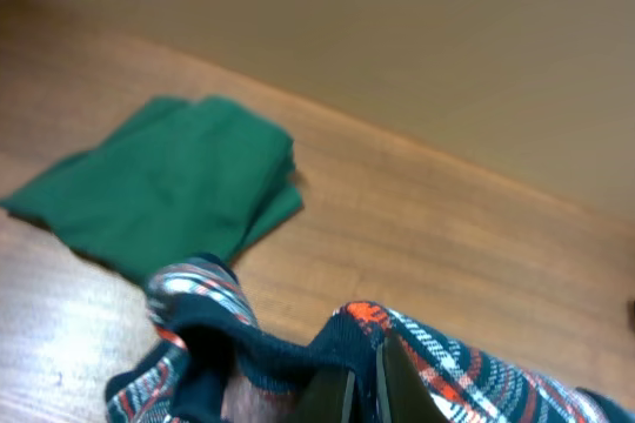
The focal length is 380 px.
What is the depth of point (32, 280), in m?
0.386
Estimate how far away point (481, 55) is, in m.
0.531
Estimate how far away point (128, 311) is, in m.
0.399
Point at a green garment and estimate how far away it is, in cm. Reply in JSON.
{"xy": [180, 192], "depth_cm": 42.2}
